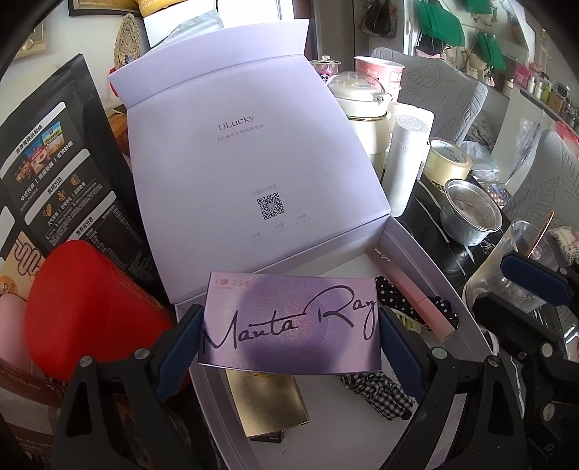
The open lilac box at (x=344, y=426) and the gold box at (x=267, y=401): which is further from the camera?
The open lilac box.
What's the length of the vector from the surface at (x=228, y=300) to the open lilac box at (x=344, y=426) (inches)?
Around 6.2 inches.
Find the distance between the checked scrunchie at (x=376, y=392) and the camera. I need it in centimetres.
The depth is 14.1 centimetres.
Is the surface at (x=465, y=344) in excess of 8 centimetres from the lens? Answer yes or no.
Yes.
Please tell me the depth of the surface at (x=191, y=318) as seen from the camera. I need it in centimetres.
About 9.4 centimetres.
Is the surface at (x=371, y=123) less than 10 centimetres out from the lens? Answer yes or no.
No.
